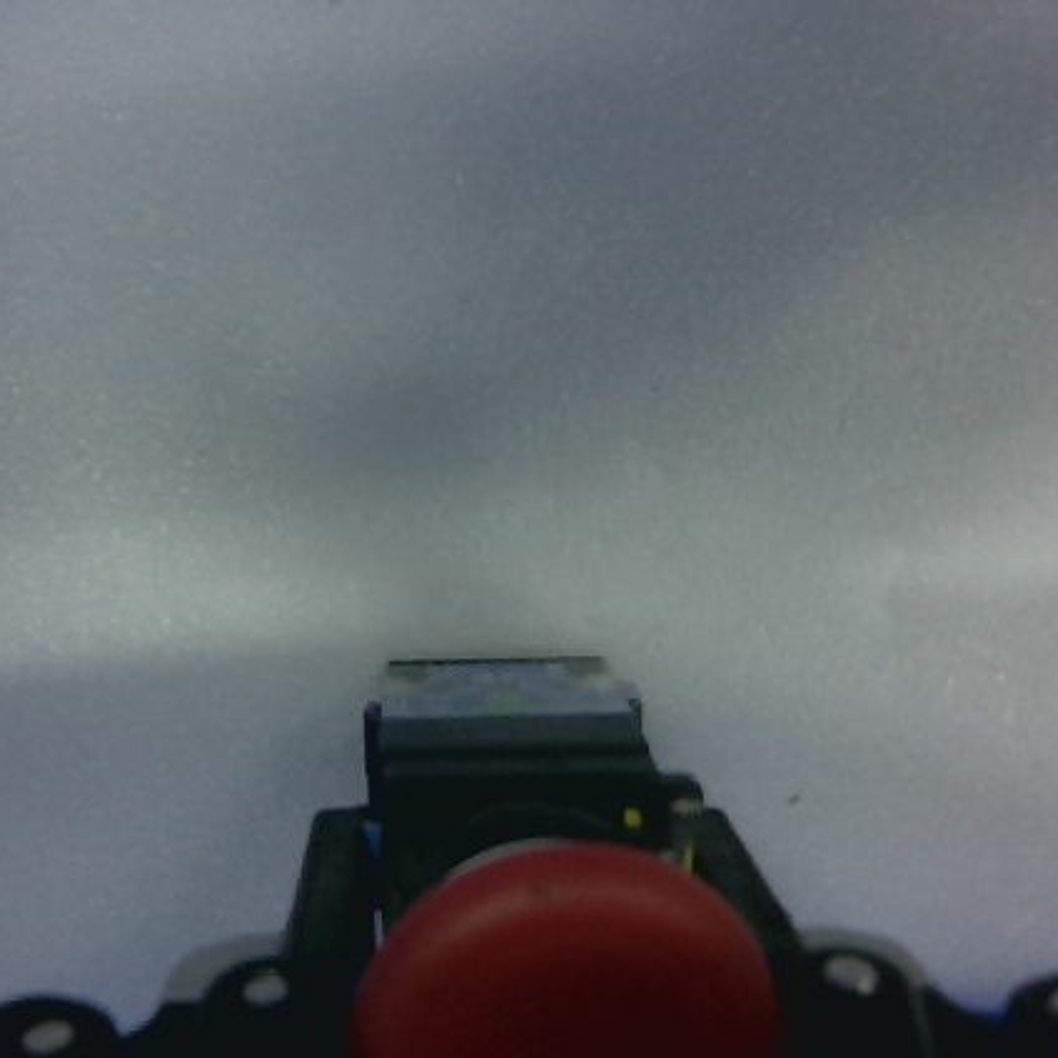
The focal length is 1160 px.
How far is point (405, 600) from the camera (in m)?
0.193
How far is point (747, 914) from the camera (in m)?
0.124
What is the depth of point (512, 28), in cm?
17.9
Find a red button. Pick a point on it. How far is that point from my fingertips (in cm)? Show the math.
Where the fingertips would meet: at (519, 877), depth ≈ 16.0 cm
Red button: at (565, 951), depth ≈ 11.2 cm
Ahead = object depth - fingertip depth = 11.2 - 16.0 = -4.8 cm
Right of the fingertips ≈ 0.1 cm
Down from the fingertips ≈ -1.0 cm
Total distance = √(ahead² + right² + down²) = √((-4.8)² + 0.1² + (-1.0)²) = 4.9 cm
